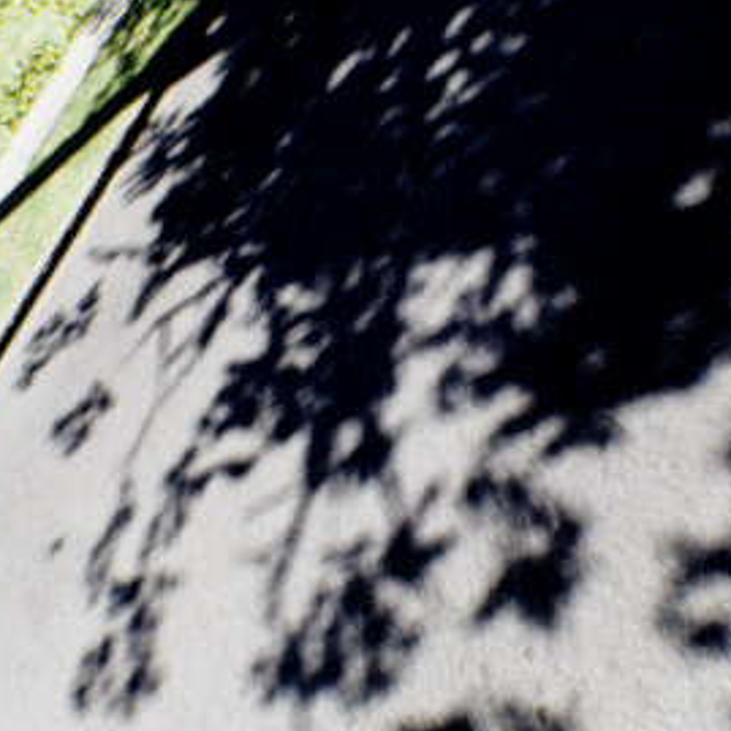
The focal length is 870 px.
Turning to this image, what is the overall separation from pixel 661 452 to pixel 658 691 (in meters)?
0.93

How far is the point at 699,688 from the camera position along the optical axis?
334 cm

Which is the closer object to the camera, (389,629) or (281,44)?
(389,629)

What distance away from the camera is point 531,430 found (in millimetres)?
4246

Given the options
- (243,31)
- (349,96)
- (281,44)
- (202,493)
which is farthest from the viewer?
(243,31)

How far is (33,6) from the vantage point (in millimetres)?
14037

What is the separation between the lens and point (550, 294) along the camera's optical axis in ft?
14.6

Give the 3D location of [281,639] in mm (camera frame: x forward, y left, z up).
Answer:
(4875, 436, -1424)

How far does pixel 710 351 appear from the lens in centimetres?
375

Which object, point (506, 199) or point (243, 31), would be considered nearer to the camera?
point (506, 199)

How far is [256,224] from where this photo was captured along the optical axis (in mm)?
6661

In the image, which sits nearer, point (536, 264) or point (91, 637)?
point (536, 264)

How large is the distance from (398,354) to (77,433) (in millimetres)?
3404

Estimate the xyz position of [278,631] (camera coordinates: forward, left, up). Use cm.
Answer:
(491, 45, -139)

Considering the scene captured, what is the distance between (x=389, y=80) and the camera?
6.19 metres

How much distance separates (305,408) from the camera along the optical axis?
5.44 metres

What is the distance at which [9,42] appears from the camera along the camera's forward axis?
46.3 ft

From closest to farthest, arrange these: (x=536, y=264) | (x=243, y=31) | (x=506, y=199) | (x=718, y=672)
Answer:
(x=718, y=672) < (x=536, y=264) < (x=506, y=199) < (x=243, y=31)

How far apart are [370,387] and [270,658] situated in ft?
5.04

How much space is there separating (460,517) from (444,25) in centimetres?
358

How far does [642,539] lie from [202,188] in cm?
513

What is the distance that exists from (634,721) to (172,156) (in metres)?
6.46

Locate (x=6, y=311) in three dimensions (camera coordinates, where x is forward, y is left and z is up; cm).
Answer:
(907, 366, 60)
